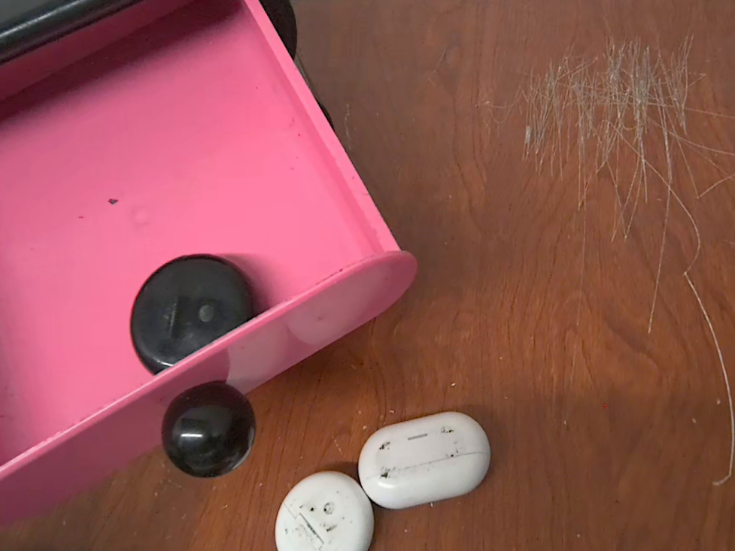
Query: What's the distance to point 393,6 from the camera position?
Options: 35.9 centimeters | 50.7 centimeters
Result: 50.7 centimeters
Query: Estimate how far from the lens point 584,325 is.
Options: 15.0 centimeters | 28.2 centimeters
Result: 28.2 centimeters
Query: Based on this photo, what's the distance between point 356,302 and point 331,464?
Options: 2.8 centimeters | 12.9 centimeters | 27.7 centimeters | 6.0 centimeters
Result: 12.9 centimeters
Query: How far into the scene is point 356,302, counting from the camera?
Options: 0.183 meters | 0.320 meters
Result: 0.183 meters
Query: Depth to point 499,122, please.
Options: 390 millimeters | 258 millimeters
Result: 390 millimeters
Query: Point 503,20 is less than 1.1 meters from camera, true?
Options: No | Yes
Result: Yes
